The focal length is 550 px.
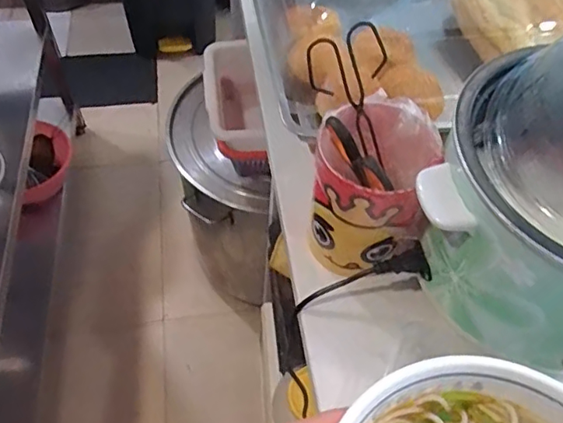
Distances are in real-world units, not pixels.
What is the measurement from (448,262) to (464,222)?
0.068 metres

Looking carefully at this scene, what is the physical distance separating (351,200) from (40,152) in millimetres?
1236

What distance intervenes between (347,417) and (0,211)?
1.087 metres

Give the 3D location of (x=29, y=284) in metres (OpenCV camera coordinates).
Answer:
(-0.743, 0.217, 1.622)

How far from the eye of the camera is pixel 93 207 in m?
1.778

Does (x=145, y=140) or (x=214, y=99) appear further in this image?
(x=145, y=140)

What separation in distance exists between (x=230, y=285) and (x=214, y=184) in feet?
1.062

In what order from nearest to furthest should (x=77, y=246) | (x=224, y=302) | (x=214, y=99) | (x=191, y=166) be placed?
(x=214, y=99), (x=191, y=166), (x=224, y=302), (x=77, y=246)

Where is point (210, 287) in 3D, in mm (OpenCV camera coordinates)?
(-198, 211, 1529)

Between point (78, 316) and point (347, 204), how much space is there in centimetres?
126.5

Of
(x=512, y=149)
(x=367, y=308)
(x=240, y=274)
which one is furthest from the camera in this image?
(x=240, y=274)

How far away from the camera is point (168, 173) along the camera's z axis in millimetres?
1745

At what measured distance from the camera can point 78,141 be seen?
5.873 ft

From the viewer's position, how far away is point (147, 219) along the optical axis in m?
1.723

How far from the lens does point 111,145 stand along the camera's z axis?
181.7cm

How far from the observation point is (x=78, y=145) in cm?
178.8

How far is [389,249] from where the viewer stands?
58.4cm

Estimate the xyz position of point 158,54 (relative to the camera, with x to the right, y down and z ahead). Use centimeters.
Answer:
(-43.1, -54.8, 191.8)

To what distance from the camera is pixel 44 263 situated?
1590 millimetres

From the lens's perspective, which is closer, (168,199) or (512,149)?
(512,149)

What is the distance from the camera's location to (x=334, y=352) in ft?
1.969

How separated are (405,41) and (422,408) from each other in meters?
0.502

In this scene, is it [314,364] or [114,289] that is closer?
[314,364]
